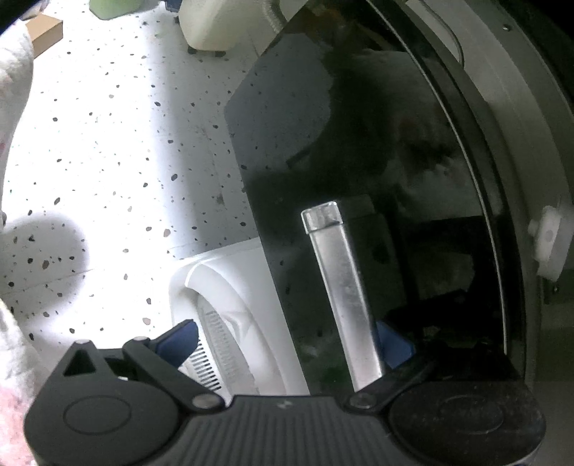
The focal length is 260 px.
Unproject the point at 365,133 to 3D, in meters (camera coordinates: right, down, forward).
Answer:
(0.046, -0.075, 0.138)

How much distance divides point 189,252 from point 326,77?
554 millimetres

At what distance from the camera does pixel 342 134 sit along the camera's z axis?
0.151 meters

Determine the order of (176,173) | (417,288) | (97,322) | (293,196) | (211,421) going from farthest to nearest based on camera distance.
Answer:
(176,173)
(97,322)
(293,196)
(417,288)
(211,421)

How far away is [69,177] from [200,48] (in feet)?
1.955

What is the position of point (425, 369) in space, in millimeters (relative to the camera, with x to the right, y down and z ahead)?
(44, 34, 71)

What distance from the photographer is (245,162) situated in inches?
9.65

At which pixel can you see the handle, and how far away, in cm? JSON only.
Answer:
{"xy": [341, 290], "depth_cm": 13.1}

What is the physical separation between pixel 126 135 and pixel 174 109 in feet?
0.545

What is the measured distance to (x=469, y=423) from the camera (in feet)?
0.140

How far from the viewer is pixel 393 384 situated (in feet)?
0.216

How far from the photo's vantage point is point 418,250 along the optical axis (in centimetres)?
12.8

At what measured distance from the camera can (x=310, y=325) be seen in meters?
0.218

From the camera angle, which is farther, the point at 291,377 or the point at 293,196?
the point at 291,377

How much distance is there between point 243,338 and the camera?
1.050 ft

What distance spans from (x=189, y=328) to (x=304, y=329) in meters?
0.134

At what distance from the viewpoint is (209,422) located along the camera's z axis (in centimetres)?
5.1

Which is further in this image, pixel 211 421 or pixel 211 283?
pixel 211 283
